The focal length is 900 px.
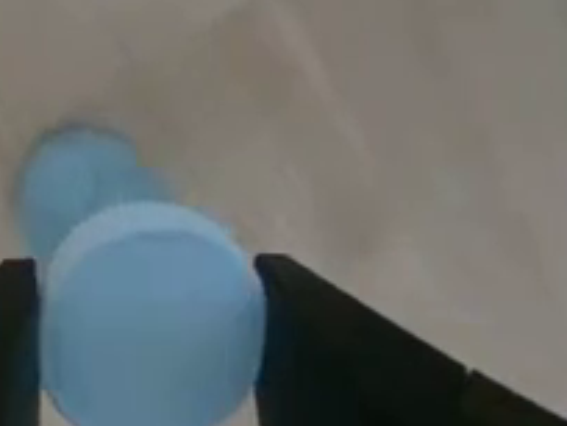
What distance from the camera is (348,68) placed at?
16.1 cm

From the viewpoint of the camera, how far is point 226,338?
3.89 inches

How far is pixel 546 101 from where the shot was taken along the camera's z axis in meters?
0.17

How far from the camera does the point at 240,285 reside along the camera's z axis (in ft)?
0.32

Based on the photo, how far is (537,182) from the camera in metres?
0.18

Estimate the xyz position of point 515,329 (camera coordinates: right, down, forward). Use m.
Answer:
(0.041, 0.021, 0.186)

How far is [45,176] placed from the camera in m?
0.14

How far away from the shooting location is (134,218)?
96 millimetres

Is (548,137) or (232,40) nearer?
(232,40)

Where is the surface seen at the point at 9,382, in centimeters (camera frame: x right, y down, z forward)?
(-2.3, 1.4, 7.3)

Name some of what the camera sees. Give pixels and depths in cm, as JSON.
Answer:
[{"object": "small pale-capped bottle", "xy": [137, 324], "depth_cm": 9.6}]

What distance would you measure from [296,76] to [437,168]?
3.2cm

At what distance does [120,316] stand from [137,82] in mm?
64

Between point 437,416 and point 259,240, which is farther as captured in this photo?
point 259,240

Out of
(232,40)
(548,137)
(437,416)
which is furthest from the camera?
(548,137)

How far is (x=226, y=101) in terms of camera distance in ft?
0.51
